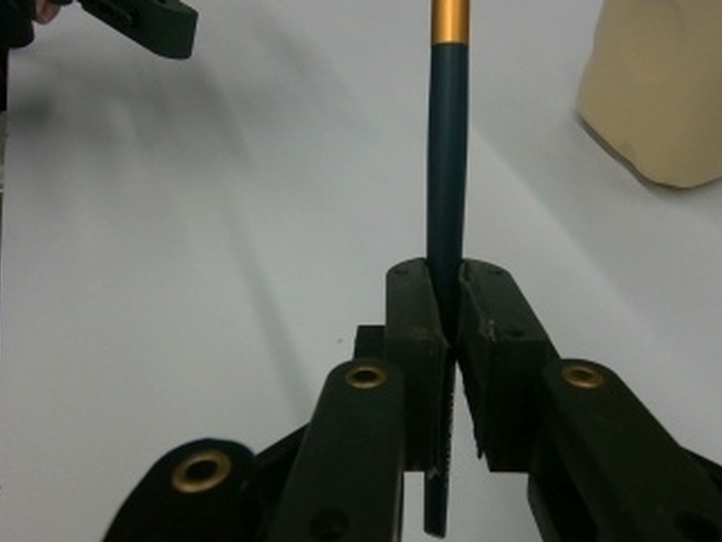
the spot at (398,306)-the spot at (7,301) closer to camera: The spot at (398,306)
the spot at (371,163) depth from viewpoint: 10 in
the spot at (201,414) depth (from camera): 7 in
